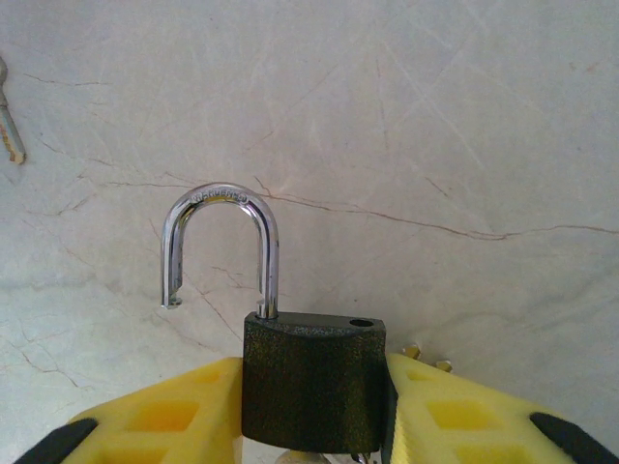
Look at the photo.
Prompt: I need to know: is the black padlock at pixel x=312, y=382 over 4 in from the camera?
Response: nope

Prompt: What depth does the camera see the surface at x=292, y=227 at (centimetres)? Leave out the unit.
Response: 10.6

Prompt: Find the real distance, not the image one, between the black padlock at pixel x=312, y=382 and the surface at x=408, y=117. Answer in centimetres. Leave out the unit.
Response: 6.5

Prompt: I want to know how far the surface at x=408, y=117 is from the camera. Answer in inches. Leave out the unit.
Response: 3.6

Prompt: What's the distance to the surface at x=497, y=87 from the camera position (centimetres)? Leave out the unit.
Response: 8.4

